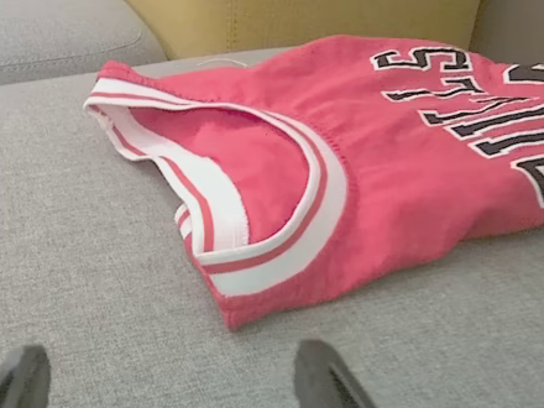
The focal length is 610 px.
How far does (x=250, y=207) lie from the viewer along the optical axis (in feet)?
0.766

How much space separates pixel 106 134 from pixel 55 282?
0.438ft

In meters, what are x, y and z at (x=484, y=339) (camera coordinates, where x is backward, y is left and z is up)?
(-0.224, -0.074, -0.048)

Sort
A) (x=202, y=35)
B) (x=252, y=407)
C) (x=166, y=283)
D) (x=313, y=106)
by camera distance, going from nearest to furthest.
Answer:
(x=252, y=407) → (x=166, y=283) → (x=313, y=106) → (x=202, y=35)

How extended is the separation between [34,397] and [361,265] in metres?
0.163

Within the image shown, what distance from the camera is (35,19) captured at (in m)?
0.690

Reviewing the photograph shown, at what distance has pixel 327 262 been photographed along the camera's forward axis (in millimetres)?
230

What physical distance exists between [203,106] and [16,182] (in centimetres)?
9.7

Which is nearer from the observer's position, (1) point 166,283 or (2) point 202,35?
(1) point 166,283

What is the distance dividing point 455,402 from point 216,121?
0.167 metres

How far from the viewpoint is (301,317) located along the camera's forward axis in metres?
0.221

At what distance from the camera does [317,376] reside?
95 millimetres

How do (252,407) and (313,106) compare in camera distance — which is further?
(313,106)

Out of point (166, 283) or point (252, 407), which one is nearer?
point (252, 407)

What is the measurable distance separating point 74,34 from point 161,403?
580mm

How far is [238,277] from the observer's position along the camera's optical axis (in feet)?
0.679

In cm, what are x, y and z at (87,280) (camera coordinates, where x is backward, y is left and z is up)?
(-22.7, 7.1, -2.8)

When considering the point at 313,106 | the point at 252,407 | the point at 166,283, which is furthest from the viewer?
the point at 313,106

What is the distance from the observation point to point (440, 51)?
15.16 inches

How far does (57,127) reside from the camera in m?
0.345

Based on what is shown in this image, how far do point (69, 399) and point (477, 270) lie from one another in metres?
0.166

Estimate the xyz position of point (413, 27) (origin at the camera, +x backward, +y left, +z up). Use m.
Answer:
(-0.712, -0.143, 0.180)

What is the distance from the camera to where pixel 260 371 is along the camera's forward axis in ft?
0.652
